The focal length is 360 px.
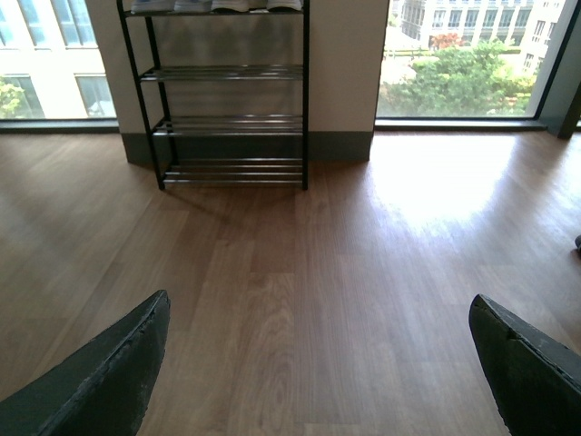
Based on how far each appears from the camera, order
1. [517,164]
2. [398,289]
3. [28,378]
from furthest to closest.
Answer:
1. [517,164]
2. [398,289]
3. [28,378]

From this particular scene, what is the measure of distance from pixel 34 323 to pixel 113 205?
464 mm

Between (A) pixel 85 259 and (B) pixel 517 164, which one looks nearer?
(A) pixel 85 259

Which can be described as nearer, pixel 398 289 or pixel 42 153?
pixel 398 289

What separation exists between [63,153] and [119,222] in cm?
67.5

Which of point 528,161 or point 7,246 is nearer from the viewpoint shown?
point 7,246

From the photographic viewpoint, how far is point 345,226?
3.342 feet

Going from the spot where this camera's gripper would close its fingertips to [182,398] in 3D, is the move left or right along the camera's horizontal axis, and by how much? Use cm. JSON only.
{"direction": "left", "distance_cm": 19.3}

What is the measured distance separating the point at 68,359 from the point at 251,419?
0.596 m

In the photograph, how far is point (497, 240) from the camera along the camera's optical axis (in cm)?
95.3

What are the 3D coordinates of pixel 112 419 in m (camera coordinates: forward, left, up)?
(0.073, 0.036, -0.040)

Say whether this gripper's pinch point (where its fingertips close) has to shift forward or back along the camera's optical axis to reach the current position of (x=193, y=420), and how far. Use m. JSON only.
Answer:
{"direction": "forward", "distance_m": 0.488}

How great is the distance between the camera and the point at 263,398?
0.615 m

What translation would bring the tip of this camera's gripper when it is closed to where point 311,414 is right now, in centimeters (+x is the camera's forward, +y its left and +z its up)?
(49.0, -2.7, -29.3)

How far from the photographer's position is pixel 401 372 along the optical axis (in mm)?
644

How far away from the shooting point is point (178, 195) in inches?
46.33

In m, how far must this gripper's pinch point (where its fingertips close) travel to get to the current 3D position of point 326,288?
0.737

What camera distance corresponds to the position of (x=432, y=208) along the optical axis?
42.96 inches

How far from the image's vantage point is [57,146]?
5.012ft

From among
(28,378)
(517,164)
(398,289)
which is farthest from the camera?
(517,164)

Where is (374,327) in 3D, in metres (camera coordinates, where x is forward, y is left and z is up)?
(0.727, -0.169, -0.212)

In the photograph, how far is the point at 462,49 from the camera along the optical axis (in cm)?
144.3

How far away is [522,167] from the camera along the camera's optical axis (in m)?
1.306

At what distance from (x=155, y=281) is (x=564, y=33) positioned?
1708 mm

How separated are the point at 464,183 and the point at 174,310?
39.44 inches

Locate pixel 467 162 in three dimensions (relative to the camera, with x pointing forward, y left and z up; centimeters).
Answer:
(135.0, -66.6, 22.6)

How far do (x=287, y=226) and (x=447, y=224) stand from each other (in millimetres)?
451
